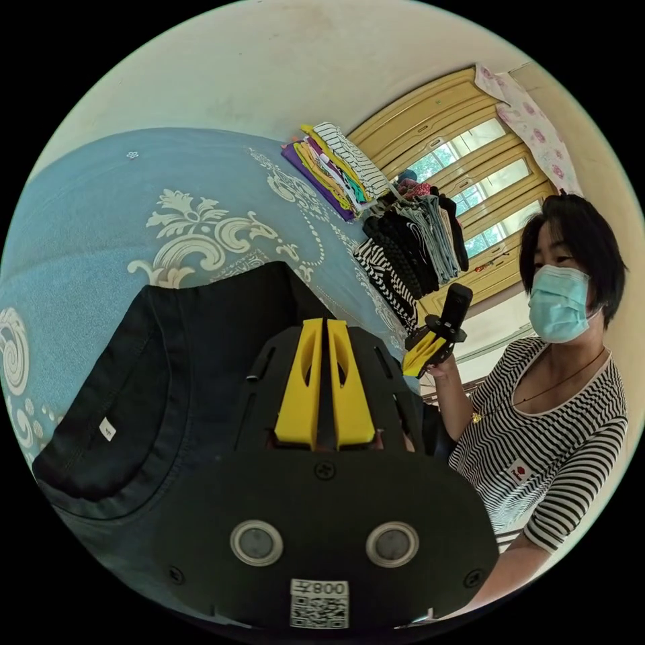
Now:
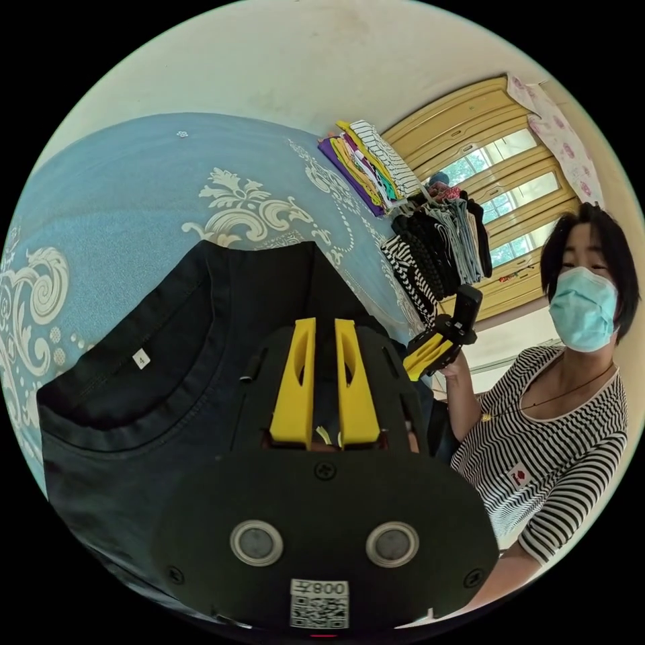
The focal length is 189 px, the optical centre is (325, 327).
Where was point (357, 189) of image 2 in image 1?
[324, 194]
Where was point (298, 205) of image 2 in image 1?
[260, 221]
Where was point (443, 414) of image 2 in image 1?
[435, 417]
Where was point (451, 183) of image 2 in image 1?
[419, 179]
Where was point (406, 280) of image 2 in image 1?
[383, 285]
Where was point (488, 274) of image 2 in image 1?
[464, 267]
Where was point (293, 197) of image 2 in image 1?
[254, 211]
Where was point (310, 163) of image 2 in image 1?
[273, 171]
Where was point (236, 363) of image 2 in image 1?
[204, 419]
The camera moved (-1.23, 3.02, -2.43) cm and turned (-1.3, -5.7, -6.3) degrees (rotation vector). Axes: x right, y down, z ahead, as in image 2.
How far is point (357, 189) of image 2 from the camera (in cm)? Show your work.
Match in image 1: (324, 194)
Lens distortion: too large to triangulate
Estimated depth ≈ 57.4 cm
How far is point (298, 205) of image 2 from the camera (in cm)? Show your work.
Match in image 1: (260, 221)
Lens distortion: too large to triangulate
Estimated depth ≈ 31.5 cm
